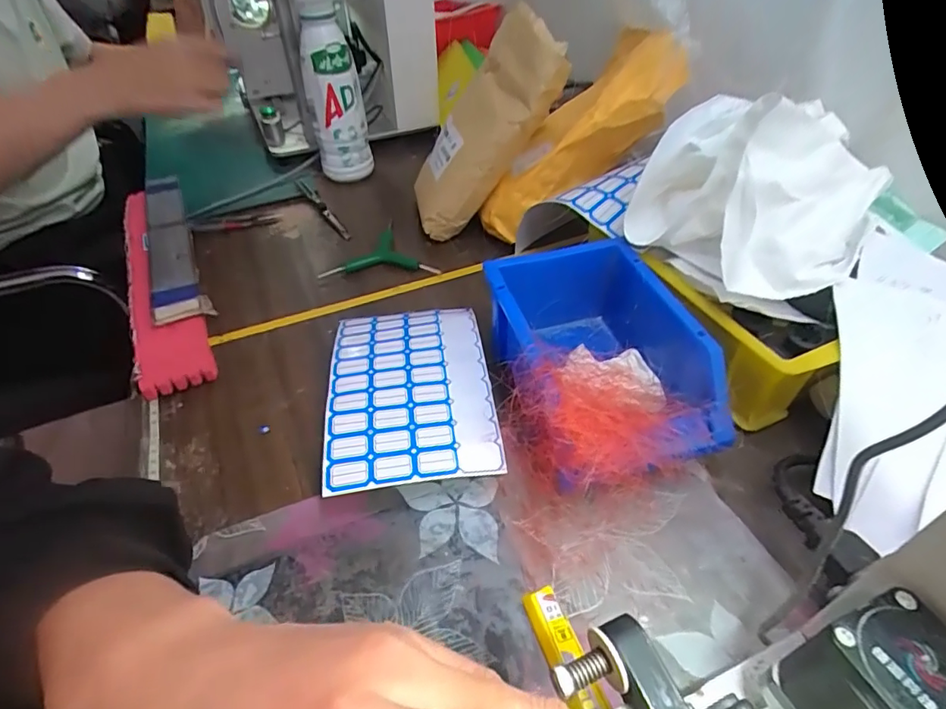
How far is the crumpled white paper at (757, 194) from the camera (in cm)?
36.9
